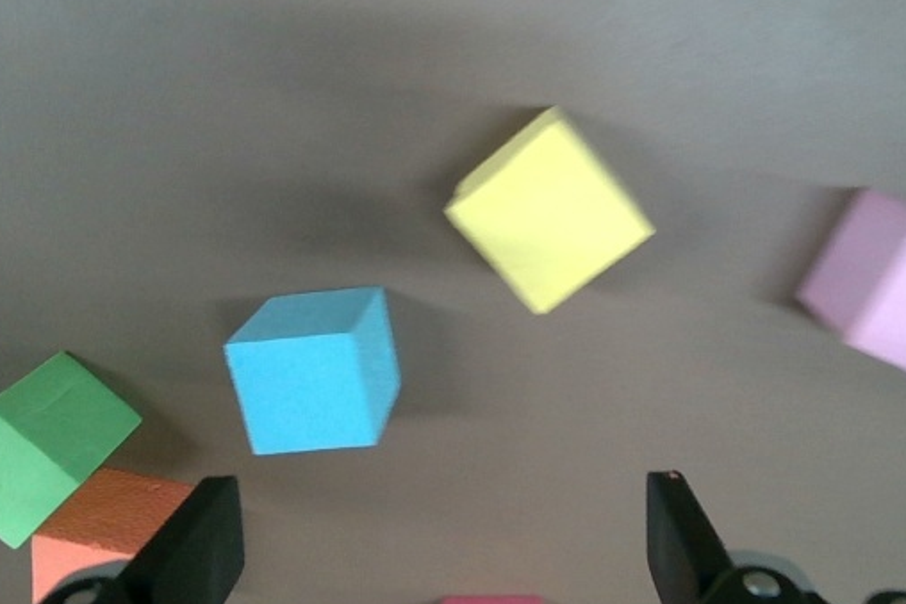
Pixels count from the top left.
1. If you spun the picture half a turn, which of the orange block at column 120, row 508 or the blue block at column 314, row 369 would sit lower in the frame?
1: the orange block 2: the blue block
2: the blue block
2. Starting at the blue block at column 314, row 369 in the picture, which direction, left or right, leads horizontally to the green block at column 29, row 449?
1: right 2: left
2: left
3. Quick one: tapping the orange block at column 120, row 508 to move it farther from the blue block at column 314, row 369. left or right side, as seen in the image?
1: right 2: left
1: right
4. Sideways bump of the green block at column 29, row 449 with the gripper: leading edge is left or right, camera view?
1: left 2: right
1: left
5. Would the NumPy slice img[:, img.shape[1] // 2:] include the orange block at column 120, row 508?
1: yes 2: no
2: no
